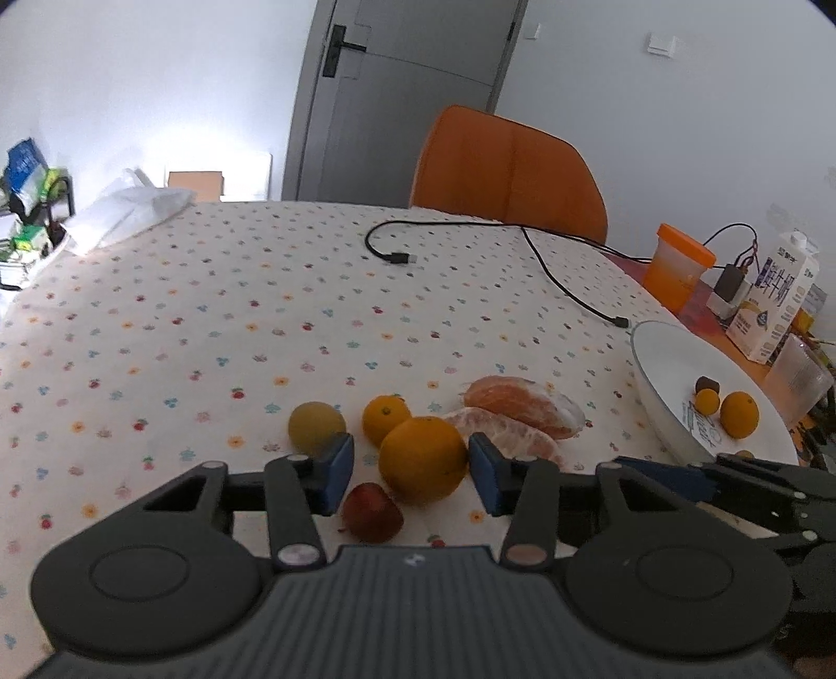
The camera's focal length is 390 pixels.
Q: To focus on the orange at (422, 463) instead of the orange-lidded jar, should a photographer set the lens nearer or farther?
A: nearer
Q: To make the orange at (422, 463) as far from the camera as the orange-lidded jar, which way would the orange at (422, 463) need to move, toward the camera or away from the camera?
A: away from the camera
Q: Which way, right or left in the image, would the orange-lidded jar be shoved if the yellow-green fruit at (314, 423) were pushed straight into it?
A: right
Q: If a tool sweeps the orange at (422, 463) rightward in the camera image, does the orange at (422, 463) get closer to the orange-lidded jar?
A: yes
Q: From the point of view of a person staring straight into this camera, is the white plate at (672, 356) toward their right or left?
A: left
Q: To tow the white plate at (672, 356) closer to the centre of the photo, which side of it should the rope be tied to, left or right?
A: left
